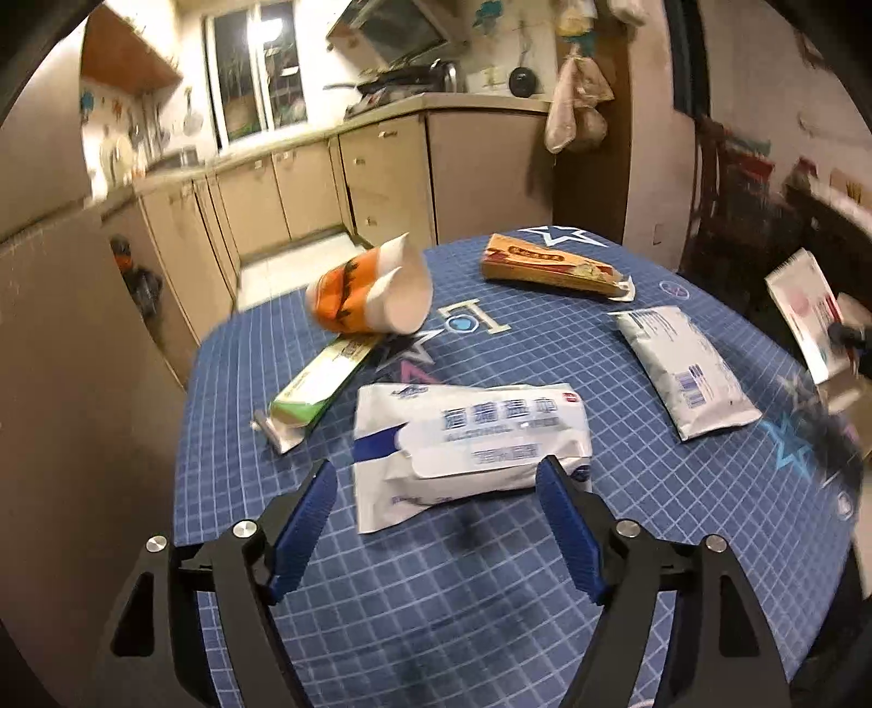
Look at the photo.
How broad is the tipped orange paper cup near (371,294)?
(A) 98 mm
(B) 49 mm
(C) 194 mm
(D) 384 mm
(A) 98 mm
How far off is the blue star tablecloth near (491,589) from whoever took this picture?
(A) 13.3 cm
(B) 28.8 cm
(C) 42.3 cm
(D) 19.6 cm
(A) 13.3 cm
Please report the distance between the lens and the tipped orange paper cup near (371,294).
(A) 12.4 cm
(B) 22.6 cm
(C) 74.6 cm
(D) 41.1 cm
(B) 22.6 cm
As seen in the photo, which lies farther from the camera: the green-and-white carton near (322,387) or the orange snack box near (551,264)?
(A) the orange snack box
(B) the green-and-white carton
(A) the orange snack box
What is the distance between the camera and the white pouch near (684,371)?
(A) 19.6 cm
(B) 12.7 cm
(A) 19.6 cm
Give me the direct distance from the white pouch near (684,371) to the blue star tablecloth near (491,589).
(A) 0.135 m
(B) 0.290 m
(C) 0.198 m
(C) 0.198 m
